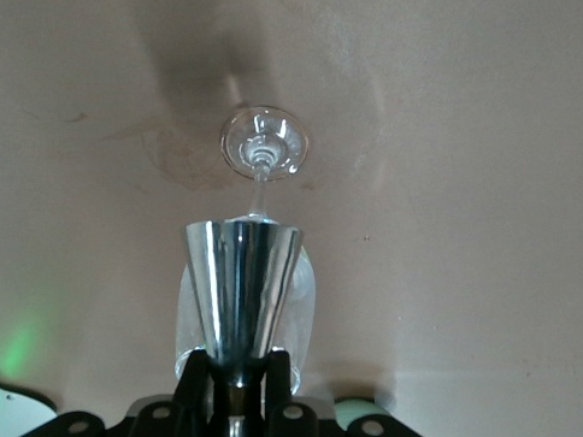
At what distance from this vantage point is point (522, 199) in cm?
39.9

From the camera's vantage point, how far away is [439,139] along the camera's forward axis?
14.15 inches

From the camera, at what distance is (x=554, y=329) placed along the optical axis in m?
0.533

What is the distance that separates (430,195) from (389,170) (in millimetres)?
46

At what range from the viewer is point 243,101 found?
0.341 metres

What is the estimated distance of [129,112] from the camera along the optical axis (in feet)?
1.148

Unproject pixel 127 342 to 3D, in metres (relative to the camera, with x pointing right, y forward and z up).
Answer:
(-0.213, 0.593, -0.161)

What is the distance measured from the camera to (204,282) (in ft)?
0.472

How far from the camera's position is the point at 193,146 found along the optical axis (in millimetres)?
370

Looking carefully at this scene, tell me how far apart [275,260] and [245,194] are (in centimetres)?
26.6

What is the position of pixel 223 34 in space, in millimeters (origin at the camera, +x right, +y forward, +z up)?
(-45, 306, 122)

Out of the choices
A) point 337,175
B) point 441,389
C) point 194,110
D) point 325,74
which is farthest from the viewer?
point 441,389

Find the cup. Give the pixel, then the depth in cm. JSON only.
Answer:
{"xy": [242, 279], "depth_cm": 14.1}

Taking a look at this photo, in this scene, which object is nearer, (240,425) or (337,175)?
(240,425)

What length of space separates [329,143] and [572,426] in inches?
25.03

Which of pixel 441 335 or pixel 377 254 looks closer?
pixel 377 254

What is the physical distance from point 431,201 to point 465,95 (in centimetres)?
10.1

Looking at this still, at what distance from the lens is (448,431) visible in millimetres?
741
